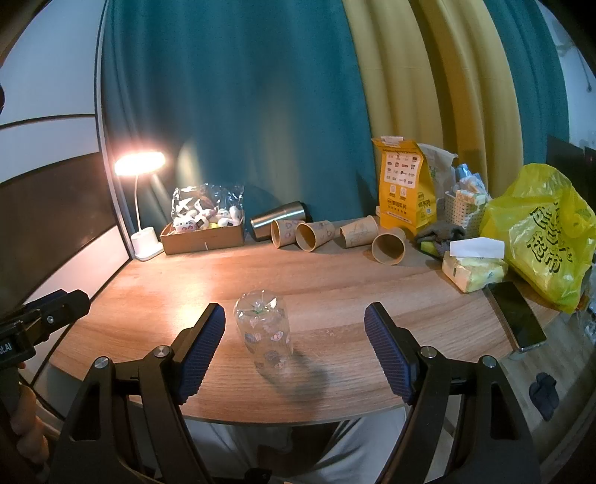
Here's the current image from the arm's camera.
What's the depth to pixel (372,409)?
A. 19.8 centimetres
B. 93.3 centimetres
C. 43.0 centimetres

A

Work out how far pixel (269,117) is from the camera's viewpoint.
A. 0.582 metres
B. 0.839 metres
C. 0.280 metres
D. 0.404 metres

A

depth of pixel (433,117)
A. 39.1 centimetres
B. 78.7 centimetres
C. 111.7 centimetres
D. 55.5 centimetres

D

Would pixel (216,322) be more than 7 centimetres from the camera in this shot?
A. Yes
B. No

A

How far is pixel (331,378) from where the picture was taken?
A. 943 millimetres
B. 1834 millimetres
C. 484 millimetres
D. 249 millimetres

D

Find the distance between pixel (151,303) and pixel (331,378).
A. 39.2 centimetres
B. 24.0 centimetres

A

